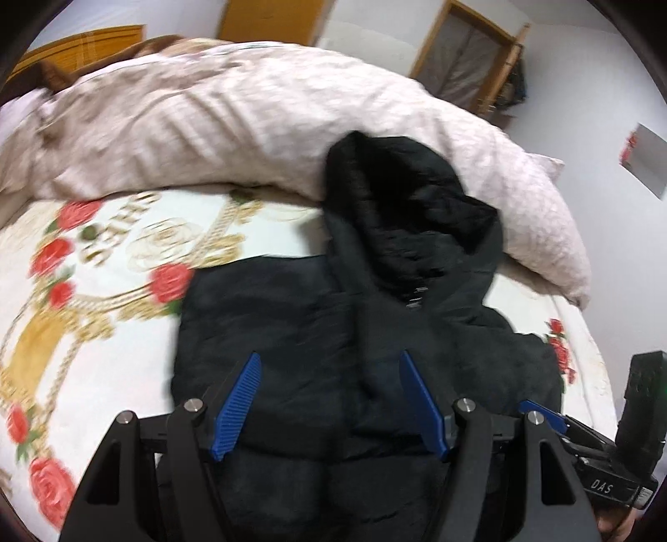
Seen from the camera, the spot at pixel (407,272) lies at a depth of 0.297 meters.
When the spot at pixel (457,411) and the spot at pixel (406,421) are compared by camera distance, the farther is the spot at pixel (406,421).
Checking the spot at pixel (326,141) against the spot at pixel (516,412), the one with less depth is the spot at pixel (516,412).
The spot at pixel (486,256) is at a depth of 0.321 meters.
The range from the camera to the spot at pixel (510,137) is 1.604 meters.
